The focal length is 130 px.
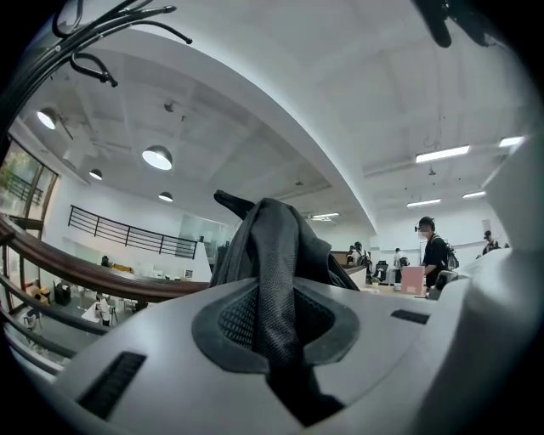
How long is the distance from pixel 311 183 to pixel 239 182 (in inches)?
99.01

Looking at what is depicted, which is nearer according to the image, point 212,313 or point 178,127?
point 212,313

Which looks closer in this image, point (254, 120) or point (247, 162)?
point (254, 120)

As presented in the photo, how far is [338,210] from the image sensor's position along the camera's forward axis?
5.129m

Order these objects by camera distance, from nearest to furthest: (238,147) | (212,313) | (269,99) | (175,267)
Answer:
1. (212,313)
2. (269,99)
3. (238,147)
4. (175,267)

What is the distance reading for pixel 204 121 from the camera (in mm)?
2163

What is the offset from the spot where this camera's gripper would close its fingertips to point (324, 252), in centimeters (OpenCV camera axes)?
(4.1, -1.9, 0.1)

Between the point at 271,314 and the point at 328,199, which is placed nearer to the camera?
the point at 271,314

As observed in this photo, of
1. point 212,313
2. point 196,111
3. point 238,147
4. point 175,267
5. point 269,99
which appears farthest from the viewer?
point 175,267

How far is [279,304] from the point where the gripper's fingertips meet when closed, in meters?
0.029

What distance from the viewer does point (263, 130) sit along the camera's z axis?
8.090ft

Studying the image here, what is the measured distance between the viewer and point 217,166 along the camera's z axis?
3.692 metres

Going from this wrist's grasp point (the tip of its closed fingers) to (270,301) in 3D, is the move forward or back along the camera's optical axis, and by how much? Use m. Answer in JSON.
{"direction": "back", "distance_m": 0.025}

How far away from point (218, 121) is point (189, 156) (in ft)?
5.010

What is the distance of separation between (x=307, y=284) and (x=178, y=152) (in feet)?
13.615

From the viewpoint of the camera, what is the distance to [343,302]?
0.057 meters

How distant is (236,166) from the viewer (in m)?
3.667

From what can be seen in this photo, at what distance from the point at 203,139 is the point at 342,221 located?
242.60 inches

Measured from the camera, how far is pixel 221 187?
4837 mm

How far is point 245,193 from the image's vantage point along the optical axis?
208.61 inches

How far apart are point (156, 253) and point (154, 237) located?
68.9cm

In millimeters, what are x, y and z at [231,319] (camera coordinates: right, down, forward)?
(-25, 65, 65)

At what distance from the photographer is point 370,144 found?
7.093 feet

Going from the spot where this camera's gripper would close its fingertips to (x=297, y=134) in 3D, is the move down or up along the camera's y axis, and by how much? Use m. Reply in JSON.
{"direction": "up", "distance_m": 0.760}

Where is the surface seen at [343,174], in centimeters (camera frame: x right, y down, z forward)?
(96.4, -54.6, 153.9)

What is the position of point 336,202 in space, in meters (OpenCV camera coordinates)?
(2.569, -0.512, 4.770)

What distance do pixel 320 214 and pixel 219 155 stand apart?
16.055 ft
